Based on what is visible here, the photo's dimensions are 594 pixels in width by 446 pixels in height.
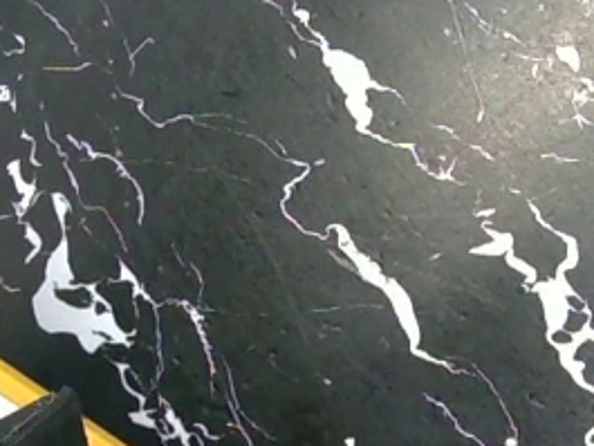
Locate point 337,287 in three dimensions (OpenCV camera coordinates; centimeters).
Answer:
(1.4, 2.2, 29.2)

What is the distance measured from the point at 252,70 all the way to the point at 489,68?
0.255 feet

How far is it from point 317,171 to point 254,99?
0.032 meters

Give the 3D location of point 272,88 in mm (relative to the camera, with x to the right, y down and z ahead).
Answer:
(-8, -44, 297)

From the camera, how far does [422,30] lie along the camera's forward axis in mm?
285

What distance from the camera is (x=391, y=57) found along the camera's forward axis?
28.7 cm

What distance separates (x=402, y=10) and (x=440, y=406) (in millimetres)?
129

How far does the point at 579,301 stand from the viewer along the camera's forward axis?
0.274 metres

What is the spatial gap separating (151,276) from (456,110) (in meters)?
0.118

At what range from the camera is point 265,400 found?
29.9cm

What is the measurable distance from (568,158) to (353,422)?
11.1 centimetres

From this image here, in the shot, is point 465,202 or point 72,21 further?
point 72,21

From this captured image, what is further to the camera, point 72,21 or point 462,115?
point 72,21

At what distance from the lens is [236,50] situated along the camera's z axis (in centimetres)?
30.0

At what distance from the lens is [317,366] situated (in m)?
0.294

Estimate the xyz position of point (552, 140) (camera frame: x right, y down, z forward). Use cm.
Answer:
(8.0, -2.6, 27.5)

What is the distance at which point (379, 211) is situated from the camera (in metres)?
0.289

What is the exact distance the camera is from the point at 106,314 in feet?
1.024

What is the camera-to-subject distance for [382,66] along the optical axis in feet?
0.945

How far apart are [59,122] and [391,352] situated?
0.460 ft
